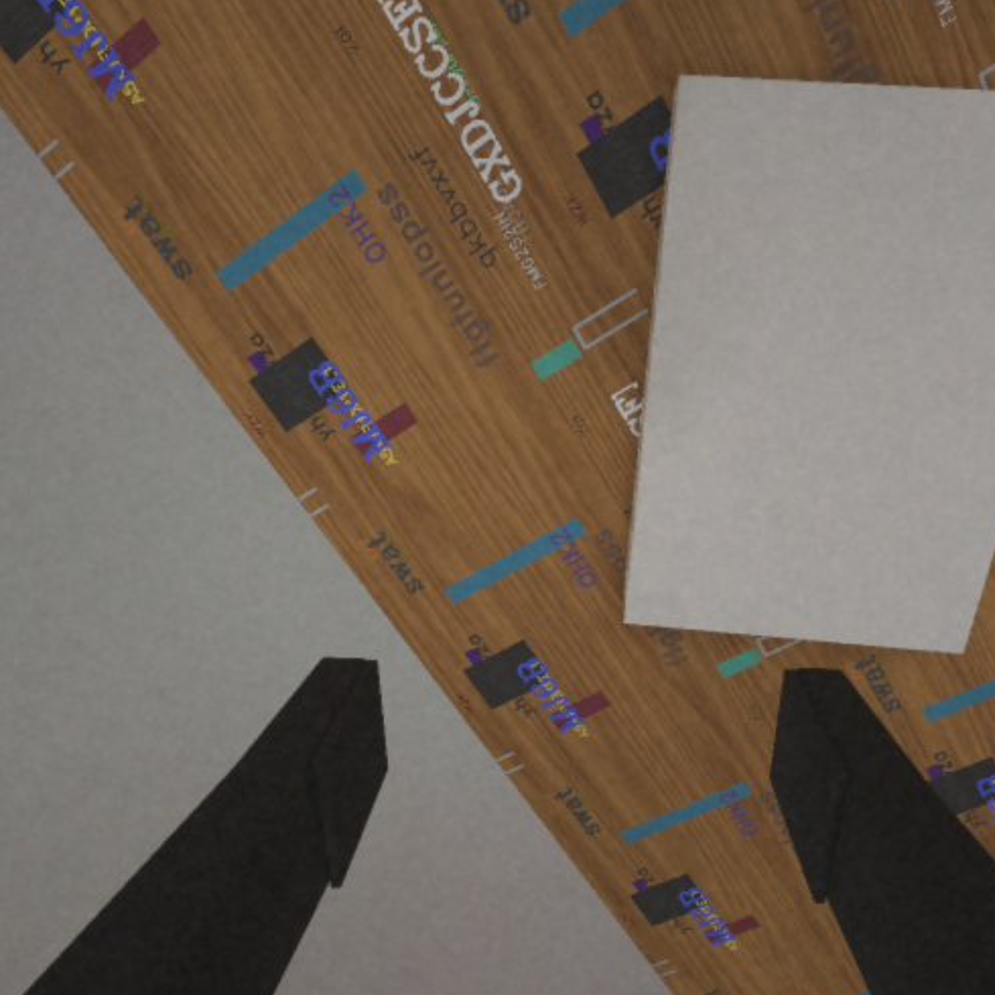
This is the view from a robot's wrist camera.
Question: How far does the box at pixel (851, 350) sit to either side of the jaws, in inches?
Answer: 3.7 in to the right

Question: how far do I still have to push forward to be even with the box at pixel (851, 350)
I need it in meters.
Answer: roughly 0.145 m

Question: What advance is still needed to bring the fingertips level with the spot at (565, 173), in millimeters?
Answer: roughly 174 mm

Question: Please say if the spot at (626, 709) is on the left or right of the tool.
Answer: right

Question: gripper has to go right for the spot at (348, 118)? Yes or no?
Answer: no

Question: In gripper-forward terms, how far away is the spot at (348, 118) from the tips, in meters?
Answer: roughly 0.177 m

